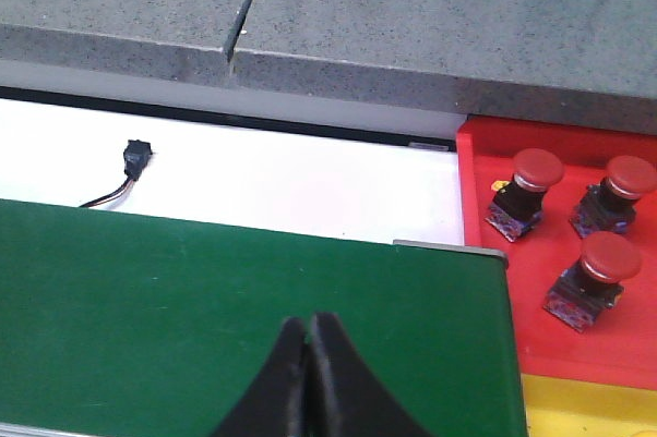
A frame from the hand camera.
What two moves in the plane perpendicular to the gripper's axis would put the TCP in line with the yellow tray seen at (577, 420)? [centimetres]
Right: 18.0 centimetres, down: 18.9 centimetres.
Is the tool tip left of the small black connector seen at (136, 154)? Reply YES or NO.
NO.
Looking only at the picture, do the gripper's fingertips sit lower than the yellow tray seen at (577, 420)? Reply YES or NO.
NO.
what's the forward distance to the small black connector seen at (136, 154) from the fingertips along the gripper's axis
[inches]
15.0 inches.
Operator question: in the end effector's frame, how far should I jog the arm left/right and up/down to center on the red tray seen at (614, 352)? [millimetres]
Right: 222 millimetres, down: 164 millimetres.
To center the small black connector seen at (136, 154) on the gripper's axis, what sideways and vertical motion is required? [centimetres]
Left: 15.9 centimetres, down: 5.2 centimetres.
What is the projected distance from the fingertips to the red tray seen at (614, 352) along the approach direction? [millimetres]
238 millimetres.
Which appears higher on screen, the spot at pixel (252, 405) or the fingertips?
The fingertips.
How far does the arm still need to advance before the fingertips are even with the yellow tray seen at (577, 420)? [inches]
7.7 inches.
